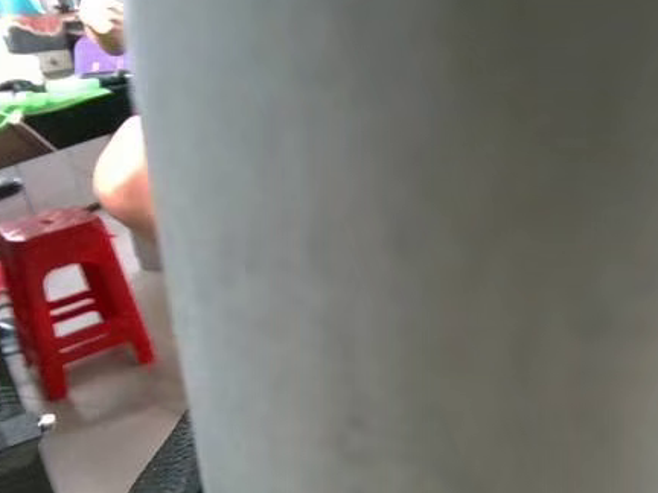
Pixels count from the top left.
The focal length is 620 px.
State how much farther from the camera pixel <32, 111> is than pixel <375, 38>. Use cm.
Approximately 87.3 centimeters.

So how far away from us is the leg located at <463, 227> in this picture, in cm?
Approximately 4.4 centimeters.

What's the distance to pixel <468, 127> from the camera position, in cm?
Approximately 4.2 centimeters.

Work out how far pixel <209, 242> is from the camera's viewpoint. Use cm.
Approximately 5.2 centimeters.

